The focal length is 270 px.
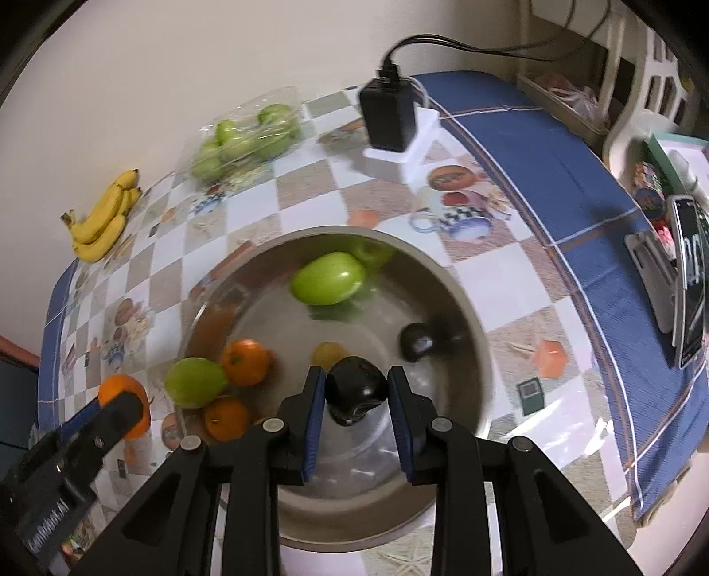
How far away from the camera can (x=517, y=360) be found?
167mm

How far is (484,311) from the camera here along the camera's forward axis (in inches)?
7.34

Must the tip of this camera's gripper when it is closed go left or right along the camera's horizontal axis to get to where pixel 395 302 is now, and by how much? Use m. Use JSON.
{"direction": "right", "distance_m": 0.030}

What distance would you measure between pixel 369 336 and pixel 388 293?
35mm

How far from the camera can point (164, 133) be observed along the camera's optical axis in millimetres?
323

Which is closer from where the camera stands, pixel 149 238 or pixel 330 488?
pixel 330 488

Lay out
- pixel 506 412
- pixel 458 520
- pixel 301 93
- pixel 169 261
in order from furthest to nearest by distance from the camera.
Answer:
pixel 301 93 → pixel 169 261 → pixel 506 412 → pixel 458 520

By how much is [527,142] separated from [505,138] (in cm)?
3.1

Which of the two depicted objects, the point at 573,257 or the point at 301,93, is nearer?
the point at 573,257

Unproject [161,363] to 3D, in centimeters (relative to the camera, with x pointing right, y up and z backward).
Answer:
(-20.5, -6.3, -23.3)

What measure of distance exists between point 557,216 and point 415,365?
0.202 metres

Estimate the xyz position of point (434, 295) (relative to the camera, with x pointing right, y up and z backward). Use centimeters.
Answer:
(5.5, 0.6, -17.9)

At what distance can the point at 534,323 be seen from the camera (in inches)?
6.81

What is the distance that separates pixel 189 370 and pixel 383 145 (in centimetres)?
25.2

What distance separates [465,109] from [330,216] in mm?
263

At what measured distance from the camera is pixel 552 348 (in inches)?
6.40

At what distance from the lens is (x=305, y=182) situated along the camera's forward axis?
0.907 ft

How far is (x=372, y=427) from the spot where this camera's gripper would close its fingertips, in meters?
0.068

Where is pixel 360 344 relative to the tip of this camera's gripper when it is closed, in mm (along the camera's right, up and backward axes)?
(4, 8, -69)

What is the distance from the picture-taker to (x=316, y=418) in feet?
0.294

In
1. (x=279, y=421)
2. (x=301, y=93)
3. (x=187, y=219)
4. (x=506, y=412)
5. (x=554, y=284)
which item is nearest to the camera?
(x=279, y=421)

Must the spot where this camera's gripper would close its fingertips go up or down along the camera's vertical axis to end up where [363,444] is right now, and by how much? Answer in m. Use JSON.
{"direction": "down", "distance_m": 0.060}

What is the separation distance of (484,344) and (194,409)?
0.219 meters

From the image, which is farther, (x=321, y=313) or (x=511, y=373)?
(x=321, y=313)

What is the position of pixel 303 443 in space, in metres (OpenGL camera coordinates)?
(-0.015, -0.041, -0.072)

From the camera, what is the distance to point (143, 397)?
11.6 cm

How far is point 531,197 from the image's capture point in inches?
8.39
